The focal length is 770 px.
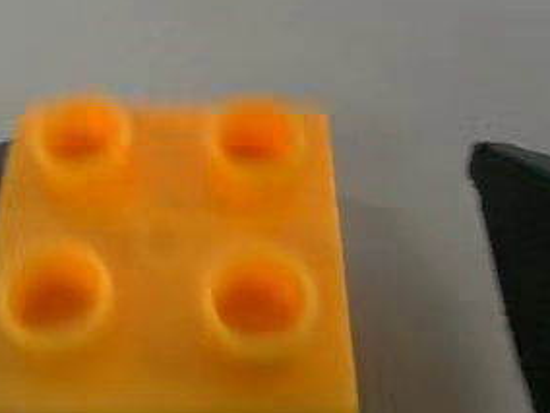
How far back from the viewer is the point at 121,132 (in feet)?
0.253

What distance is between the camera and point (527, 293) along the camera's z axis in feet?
0.281

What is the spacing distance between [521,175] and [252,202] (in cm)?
3.3

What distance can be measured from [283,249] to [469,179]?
0.125ft

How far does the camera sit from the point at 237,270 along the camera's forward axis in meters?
0.069

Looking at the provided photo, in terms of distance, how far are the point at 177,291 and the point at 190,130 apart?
1.9cm

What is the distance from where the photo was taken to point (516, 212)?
0.292ft

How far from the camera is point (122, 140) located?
3.02 inches

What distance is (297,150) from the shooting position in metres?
0.077

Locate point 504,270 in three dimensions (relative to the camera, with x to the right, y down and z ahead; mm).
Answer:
(25, 7, 89)

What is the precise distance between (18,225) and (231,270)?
22mm

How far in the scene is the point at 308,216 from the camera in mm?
76

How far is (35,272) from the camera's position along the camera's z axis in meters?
0.068

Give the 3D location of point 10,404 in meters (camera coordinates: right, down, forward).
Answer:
(-0.022, 0.016, 0.063)

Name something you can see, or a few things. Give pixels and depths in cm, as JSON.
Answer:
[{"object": "cube", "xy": [163, 309], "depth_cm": 6.9}]
